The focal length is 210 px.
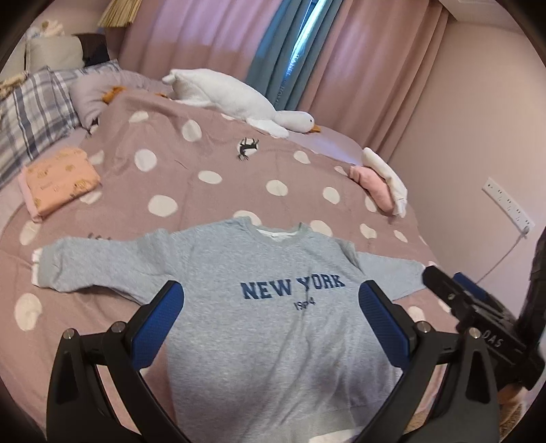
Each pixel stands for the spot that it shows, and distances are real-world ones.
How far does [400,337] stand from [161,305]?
0.339 feet

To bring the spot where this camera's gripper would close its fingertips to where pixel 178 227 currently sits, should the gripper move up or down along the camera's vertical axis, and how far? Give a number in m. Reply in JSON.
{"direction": "up", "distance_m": 0.034}

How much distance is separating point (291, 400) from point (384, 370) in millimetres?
180

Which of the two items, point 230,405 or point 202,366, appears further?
point 202,366

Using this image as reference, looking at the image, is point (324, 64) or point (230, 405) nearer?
point (230, 405)

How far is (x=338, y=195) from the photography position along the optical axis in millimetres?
689

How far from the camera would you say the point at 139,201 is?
14.89 inches

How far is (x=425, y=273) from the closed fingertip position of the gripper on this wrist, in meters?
0.134

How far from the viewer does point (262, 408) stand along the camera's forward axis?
18.9 cm

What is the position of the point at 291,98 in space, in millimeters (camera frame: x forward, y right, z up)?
(1114, 122, 774)

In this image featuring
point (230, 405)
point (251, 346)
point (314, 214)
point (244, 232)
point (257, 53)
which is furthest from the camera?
point (257, 53)

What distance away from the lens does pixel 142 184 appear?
0.413 m

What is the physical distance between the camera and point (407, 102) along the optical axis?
3.666ft

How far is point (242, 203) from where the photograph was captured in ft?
1.652

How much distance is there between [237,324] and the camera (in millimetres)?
275

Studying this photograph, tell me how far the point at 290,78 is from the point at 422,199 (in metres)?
1.162

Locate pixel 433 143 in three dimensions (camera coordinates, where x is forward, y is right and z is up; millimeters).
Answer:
(1060, 1120, 575)

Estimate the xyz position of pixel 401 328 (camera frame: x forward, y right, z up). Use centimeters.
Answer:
(6.6, 5.2, -4.1)

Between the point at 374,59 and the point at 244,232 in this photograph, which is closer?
the point at 244,232

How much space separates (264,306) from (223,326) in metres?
0.076

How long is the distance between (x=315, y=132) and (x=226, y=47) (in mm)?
747

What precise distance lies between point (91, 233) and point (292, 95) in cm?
123.7

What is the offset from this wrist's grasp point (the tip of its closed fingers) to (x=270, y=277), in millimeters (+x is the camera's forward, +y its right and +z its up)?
(234, 0, -54)

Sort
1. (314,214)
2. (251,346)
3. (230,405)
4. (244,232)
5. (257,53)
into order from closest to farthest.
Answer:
1. (230,405)
2. (251,346)
3. (244,232)
4. (314,214)
5. (257,53)

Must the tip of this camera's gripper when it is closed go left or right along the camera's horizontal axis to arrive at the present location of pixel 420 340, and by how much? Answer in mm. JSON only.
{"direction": "right", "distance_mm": 57}

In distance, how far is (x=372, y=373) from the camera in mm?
258

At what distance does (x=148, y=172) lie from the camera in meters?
0.446
